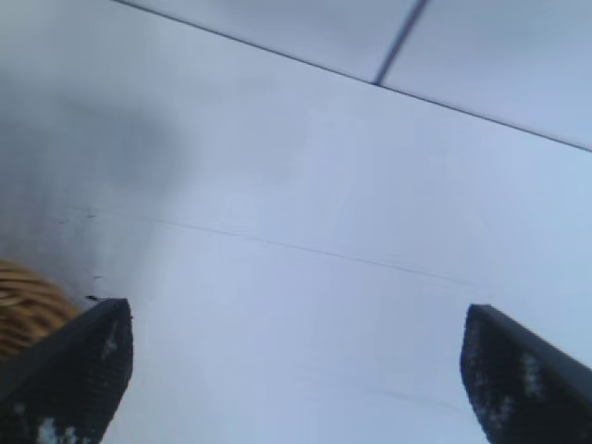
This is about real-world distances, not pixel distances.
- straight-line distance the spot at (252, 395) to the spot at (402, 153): 170mm
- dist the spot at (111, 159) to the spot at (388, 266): 180mm
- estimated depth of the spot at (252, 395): 273mm
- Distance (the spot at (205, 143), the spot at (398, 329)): 162mm
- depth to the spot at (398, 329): 280mm
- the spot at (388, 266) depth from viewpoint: 285mm
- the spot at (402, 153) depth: 296mm
